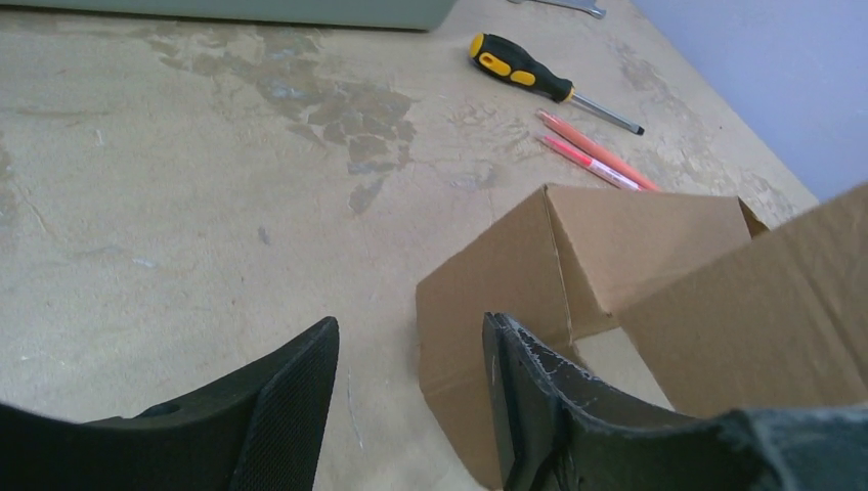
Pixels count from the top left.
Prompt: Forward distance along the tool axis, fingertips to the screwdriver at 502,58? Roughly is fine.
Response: 28 centimeters

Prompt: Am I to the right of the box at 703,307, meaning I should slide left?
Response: No

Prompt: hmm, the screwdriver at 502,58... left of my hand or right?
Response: Right

